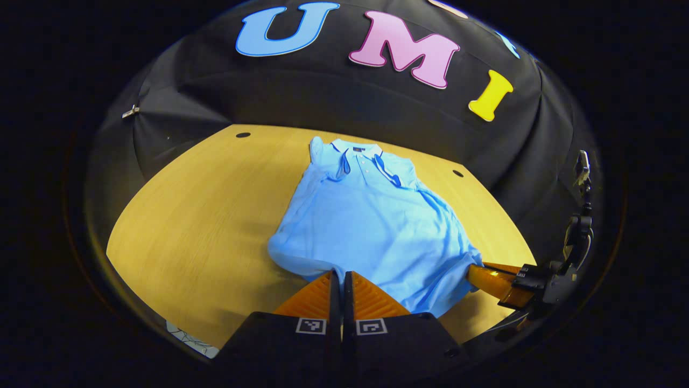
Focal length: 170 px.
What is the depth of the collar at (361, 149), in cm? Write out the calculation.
Real size ≈ 15.7 cm
Edges: (333, 145), (382, 153)
Size in the image = √((382 - 333)² + (153 - 145)²) = 50 px
Depth = focal length · real size / size in the image = 170 · 15.7 / 50 = 53.4 cm
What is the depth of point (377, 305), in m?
0.082
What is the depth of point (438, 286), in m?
0.167
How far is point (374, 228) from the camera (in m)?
0.280
